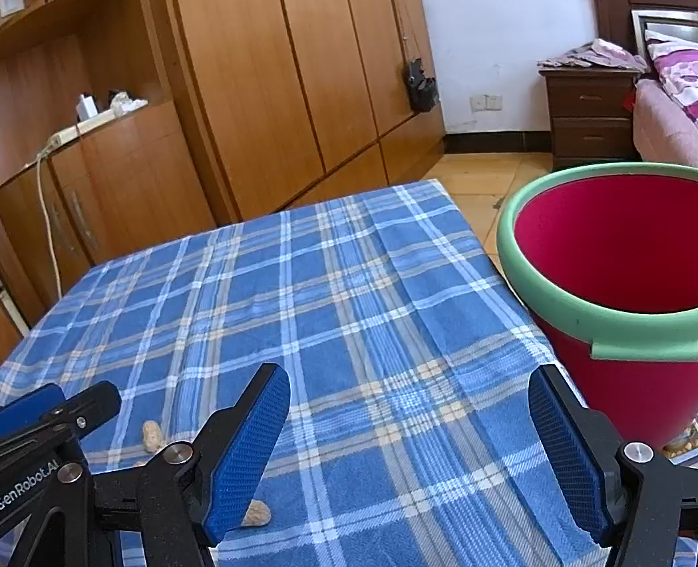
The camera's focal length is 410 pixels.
> What's the z-distance of the nightstand at (589, 113) from the camera? No need to be exact.
58in
> Are the camera and the peanut at (153, 436) less than 4in apart? True or false?
False
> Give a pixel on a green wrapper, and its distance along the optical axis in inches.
This image doesn't seem to have a green wrapper in it.
